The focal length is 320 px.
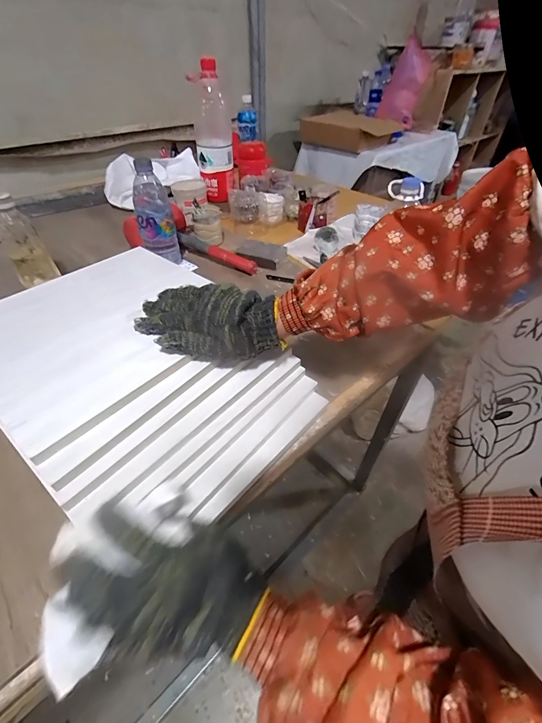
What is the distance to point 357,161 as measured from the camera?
51.58 inches

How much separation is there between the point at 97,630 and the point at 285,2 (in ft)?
6.127

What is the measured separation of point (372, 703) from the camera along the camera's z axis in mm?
194

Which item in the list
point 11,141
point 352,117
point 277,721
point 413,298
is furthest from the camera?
point 352,117

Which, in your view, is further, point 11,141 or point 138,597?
point 11,141

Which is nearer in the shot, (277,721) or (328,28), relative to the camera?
(277,721)

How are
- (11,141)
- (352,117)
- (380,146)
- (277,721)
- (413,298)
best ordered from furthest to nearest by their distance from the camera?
(352,117)
(380,146)
(11,141)
(413,298)
(277,721)

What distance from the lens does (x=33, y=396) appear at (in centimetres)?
30.7

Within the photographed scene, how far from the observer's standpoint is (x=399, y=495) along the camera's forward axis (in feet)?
3.758

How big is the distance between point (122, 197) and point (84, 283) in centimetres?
58.9

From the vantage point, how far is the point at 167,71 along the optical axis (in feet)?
3.908

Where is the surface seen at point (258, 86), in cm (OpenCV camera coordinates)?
(-5.2, -111.7, 129.6)

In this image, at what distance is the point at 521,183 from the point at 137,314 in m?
0.393

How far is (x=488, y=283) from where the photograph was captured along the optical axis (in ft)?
0.928

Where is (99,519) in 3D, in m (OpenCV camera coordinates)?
(-0.136, 0.126, 0.253)

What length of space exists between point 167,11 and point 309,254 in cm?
109.3

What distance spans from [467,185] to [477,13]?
3.155 ft

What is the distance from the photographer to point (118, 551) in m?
0.237

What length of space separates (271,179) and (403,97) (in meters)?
0.962

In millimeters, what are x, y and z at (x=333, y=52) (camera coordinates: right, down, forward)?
(298, -1473, 1520)

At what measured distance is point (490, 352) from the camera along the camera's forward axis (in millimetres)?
244

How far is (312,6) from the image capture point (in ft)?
4.304
